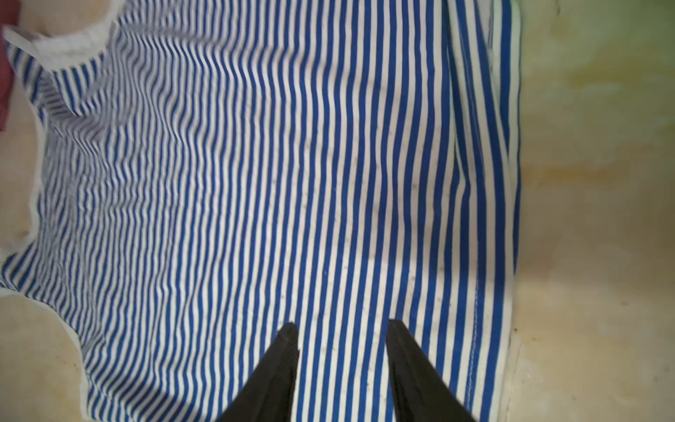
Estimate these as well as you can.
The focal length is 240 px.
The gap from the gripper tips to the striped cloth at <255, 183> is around 5.4 in.
